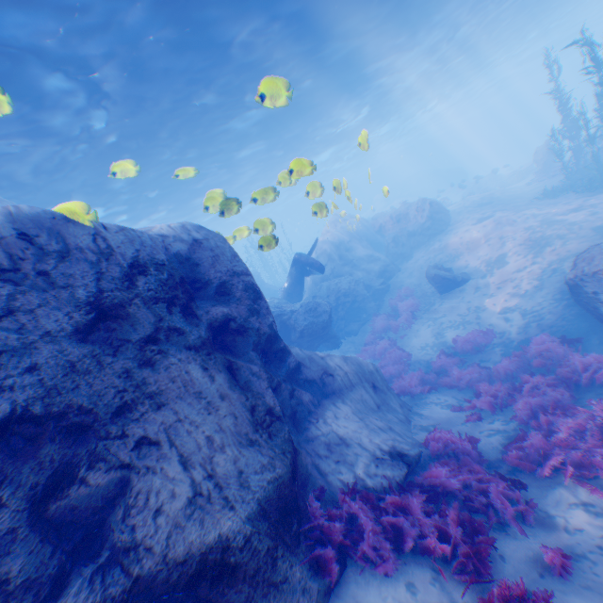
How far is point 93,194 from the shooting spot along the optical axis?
18.0 m

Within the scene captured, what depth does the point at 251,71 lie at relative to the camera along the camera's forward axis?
1406cm

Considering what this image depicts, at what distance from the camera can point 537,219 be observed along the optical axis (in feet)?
50.4

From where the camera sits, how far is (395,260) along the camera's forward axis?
75.3 feet

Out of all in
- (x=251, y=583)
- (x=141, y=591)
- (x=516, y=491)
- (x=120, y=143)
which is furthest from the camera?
(x=120, y=143)

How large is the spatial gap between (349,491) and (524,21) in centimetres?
3892

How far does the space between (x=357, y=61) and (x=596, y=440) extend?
841 inches

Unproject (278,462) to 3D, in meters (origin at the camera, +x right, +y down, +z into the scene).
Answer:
(-0.35, 2.42, 4.54)

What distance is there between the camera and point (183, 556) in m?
3.64

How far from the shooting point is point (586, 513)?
4910mm

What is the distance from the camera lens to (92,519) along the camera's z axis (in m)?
3.90

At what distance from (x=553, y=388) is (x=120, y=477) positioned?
9.36m

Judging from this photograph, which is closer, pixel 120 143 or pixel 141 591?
pixel 141 591

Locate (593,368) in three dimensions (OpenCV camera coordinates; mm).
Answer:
(7258, 1677, 7504)

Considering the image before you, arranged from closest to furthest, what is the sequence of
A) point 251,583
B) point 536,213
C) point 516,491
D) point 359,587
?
point 251,583 < point 359,587 < point 516,491 < point 536,213

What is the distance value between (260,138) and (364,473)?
22.7 meters

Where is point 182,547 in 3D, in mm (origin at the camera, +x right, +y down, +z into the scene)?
(-1438, 2972, 3637)

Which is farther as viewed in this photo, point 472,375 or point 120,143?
point 120,143

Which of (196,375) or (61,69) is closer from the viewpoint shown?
(196,375)

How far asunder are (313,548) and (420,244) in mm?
20227

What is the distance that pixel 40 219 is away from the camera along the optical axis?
175 inches

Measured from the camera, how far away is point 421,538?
4.67 metres

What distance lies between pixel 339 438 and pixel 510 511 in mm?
3220
